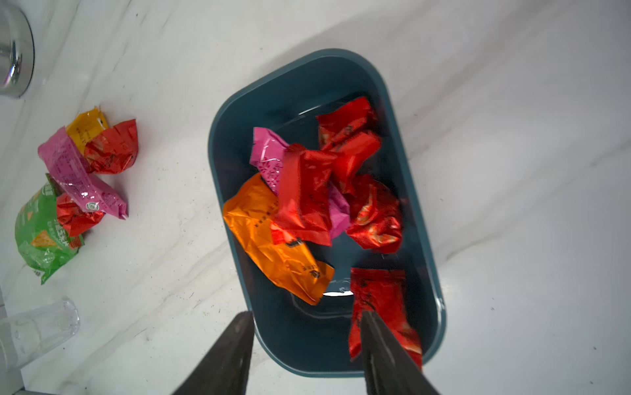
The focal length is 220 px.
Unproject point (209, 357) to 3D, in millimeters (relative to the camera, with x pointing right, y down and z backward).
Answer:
(-30, 46, -67)

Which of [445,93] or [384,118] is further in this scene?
[445,93]

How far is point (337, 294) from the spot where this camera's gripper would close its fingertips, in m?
0.159

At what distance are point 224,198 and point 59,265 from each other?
41.1 cm

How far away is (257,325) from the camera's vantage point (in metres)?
0.201

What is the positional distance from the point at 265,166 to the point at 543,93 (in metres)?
0.241

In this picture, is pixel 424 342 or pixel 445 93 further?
pixel 445 93

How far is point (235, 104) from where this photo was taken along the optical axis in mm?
196

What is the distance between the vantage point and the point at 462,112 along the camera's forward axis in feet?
0.639

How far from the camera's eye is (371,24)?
211 mm

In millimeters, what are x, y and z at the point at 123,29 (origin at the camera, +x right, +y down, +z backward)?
(-263, -221, -312)

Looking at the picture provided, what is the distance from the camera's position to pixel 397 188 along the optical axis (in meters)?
0.184

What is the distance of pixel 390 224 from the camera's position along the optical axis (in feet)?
0.595

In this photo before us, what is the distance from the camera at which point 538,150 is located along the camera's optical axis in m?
0.181

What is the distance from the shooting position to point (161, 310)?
13.07 inches

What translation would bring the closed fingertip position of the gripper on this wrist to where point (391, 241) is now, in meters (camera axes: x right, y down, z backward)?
(0.066, -0.018, -0.083)

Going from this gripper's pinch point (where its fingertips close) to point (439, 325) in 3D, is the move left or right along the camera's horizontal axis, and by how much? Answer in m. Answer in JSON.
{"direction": "right", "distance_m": 0.091}

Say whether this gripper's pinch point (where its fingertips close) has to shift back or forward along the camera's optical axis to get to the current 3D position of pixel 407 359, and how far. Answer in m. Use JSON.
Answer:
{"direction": "back", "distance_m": 0.028}

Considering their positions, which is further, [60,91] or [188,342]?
[60,91]

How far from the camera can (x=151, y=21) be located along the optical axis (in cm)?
29.6

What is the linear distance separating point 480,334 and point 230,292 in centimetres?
27.6

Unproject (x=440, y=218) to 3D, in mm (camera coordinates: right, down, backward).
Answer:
(124, 18, -208)

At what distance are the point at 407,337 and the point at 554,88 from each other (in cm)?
21.4

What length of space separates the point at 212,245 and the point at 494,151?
1.047 ft

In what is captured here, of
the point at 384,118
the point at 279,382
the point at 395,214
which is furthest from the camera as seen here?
the point at 279,382

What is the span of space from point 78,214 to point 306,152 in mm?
394

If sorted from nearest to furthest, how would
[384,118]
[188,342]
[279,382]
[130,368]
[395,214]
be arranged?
[384,118]
[395,214]
[279,382]
[188,342]
[130,368]
